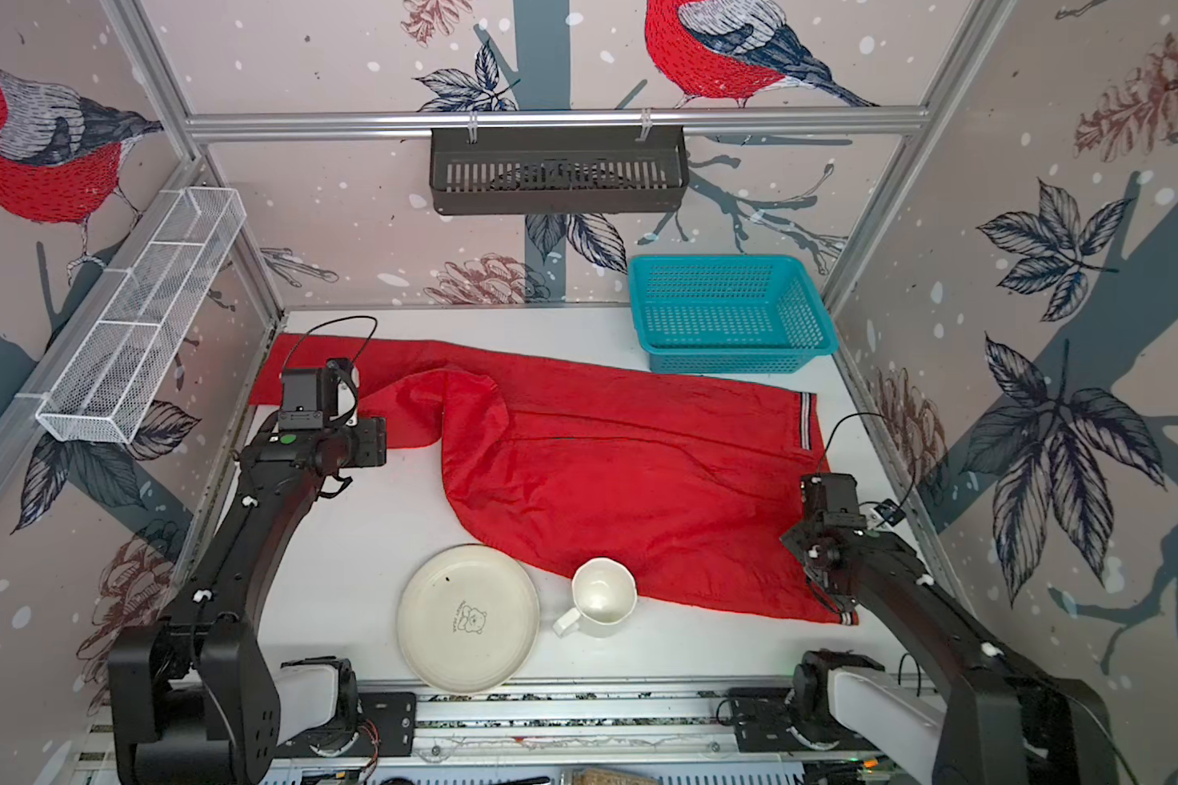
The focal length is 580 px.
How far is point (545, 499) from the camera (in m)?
0.954
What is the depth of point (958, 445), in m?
0.892
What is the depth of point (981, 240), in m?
0.837
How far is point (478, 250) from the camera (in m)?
1.208
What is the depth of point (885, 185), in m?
1.040
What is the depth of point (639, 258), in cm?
120.0
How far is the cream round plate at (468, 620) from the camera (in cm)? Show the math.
Edge pixels: (403, 587), (533, 652)
Physical span ≈ 20.7 cm
Span in pixels = √((533 - 403)² + (652 - 587)²) = 145 px
Distance from the camera = focal length · physical span / span in pixels = 580 · 20.7 / 145 = 82.8 cm
